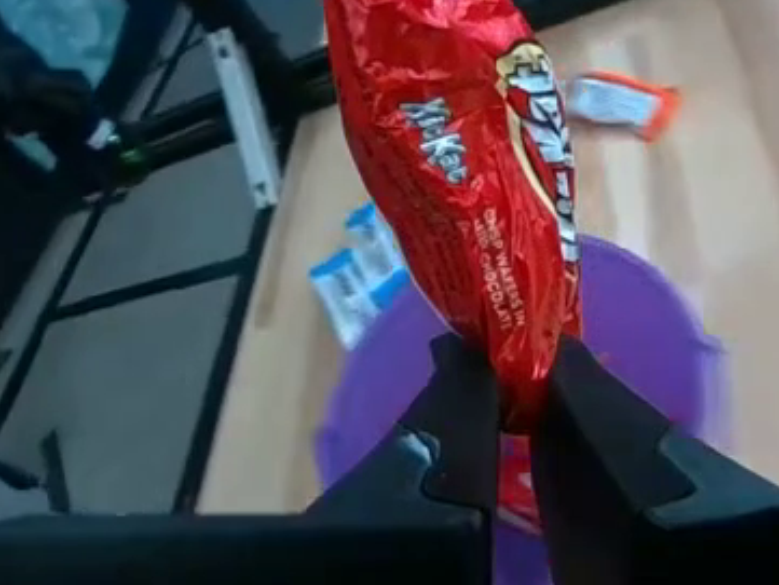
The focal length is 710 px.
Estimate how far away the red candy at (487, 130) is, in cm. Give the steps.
Physical size ≈ 3.2 cm
Opposite edges: (359, 169), (562, 109)
Size in pixels = √((562 − 359)² + (169 − 109)²) = 212 px
Distance = focal length × physical size / size in pixels = 710 × 3.2 / 212 = 10.7 cm
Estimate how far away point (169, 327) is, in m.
1.992
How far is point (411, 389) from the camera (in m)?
0.307
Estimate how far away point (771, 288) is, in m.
0.355
